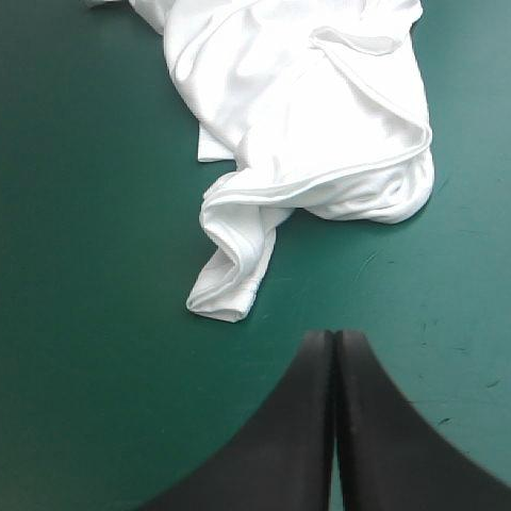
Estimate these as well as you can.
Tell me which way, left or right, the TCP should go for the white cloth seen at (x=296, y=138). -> left
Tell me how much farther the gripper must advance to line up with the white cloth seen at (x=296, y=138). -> approximately 28.2 centimetres
